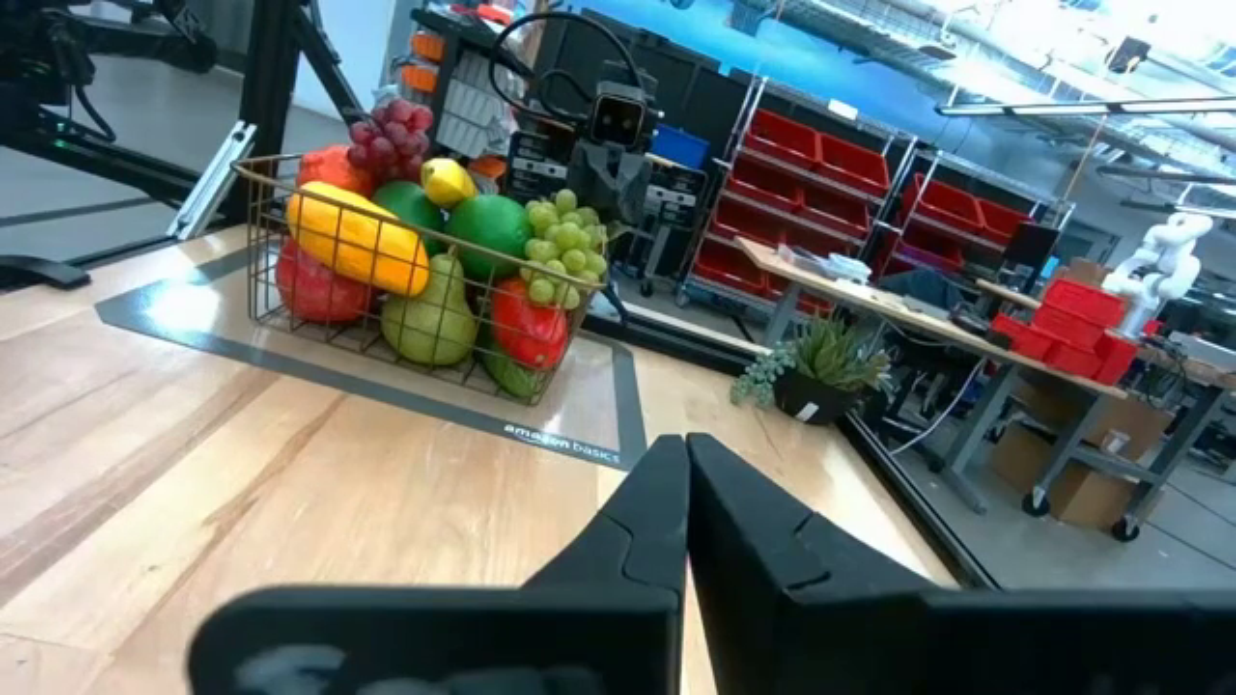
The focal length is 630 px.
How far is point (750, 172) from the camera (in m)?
4.372
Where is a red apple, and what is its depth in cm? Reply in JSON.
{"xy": [532, 317], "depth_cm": 49.8}
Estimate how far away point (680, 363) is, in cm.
76.1
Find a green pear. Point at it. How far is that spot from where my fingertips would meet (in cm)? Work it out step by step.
Where the fingertips would meet: pixel (680, 458), depth ≈ 10.9 cm
Green pear: pixel (433, 317), depth ≈ 49.1 cm
Ahead = object depth - fingertip depth = 49.1 - 10.9 = 38.2 cm
Right of the fingertips ≈ -15.7 cm
Down from the fingertips ≈ -4.5 cm
Straight-line distance = √(ahead² + right² + down²) = √(38.2² + (-15.7)² + (-4.5)²) = 41.5 cm
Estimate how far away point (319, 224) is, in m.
0.450
